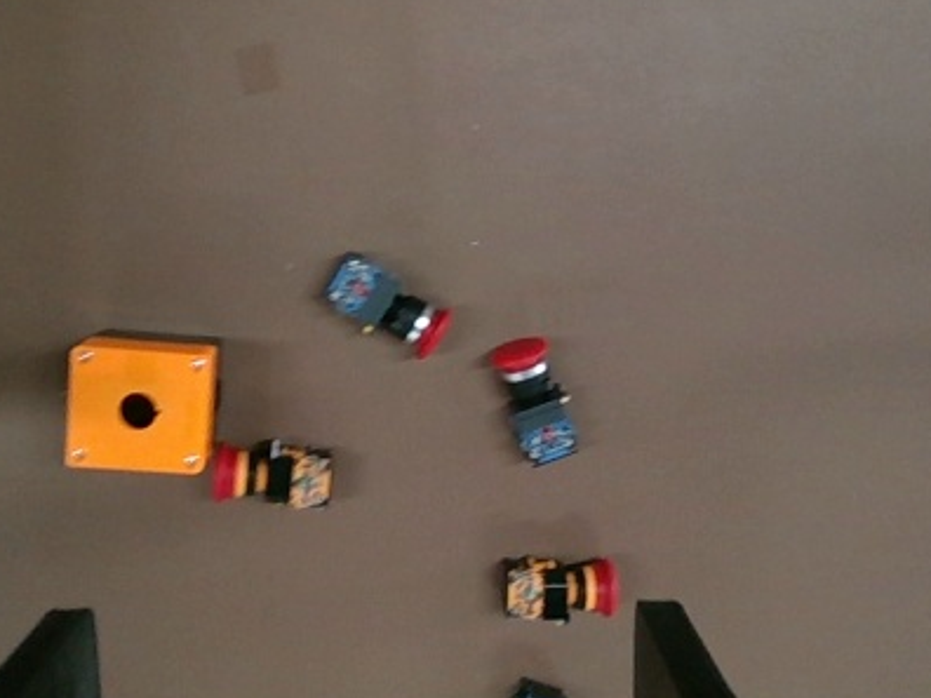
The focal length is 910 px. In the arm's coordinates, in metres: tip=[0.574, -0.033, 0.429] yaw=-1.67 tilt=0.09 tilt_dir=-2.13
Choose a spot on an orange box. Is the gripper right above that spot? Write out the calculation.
Orange box: pixel (142, 398)
Where the gripper would land: (359, 299)
Gap right in the picture ≈ -0.129 m
Gap up in the picture ≈ -0.050 m
Picture right, in the arm's axes = (cos(yaw), sin(yaw)) = (cos(-1.67), sin(-1.67)) = (-0.099, -0.995)
Picture up, in the arm's axes = (-sin(yaw), cos(yaw)) = (0.995, -0.099)
Move = gap right × picture right + gap up × picture up = -0.129 × (-0.099, -0.995) + (-0.050) × (0.995, -0.099) = (-0.037, 0.133) m
New position = tip + move = (0.574, -0.033) + (-0.037, 0.133) = (0.537, 0.100) m
Length of the move = √((-0.037)² + 0.133²) = 0.138 m
Lined up (within 0.02 m)? 0.138 ≥ 0.02, so no
